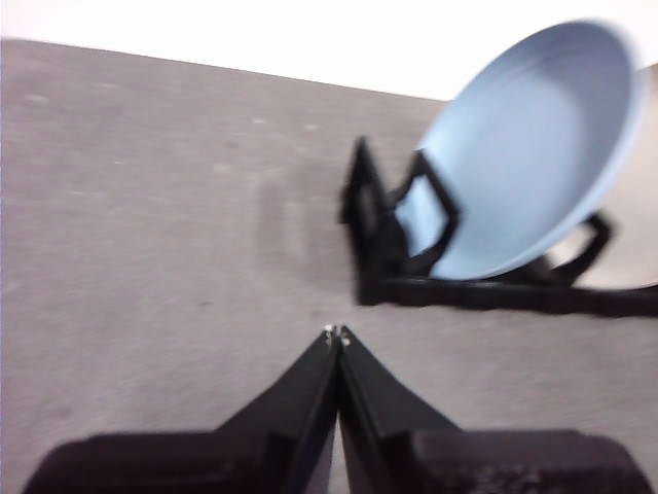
How much more distant than the spot at pixel (617, 384) is the spot at pixel (441, 146) (cm)? 10.9
How much more distant than the spot at pixel (499, 455) is the spot at pixel (39, 105) (cm)? 42.6
How much more distant than the spot at pixel (41, 224) is the spot at pixel (249, 75) (cm)? 36.2
